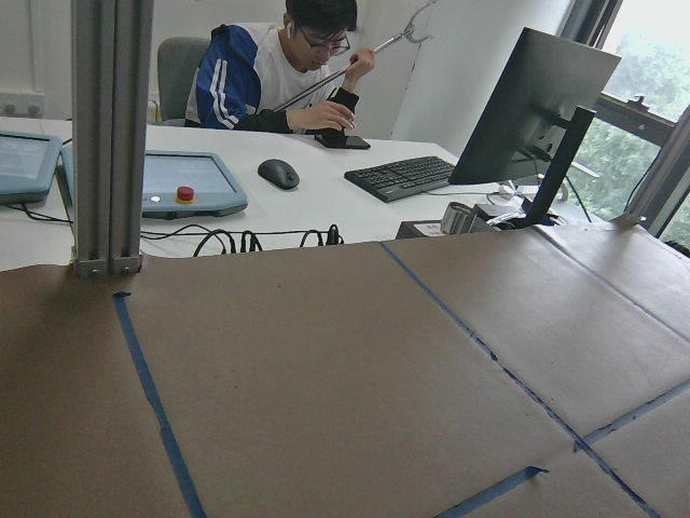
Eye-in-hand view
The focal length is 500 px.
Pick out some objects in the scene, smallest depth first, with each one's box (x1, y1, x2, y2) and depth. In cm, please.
silver metal can: [440, 202, 477, 234], 96.3 cm
black computer monitor: [450, 28, 620, 226], 106.5 cm
black computer mouse: [258, 159, 300, 190], 110.5 cm
black keyboard: [344, 156, 454, 203], 133.6 cm
black smartphone: [315, 134, 371, 149], 143.5 cm
gray office chair: [157, 37, 209, 125], 146.9 cm

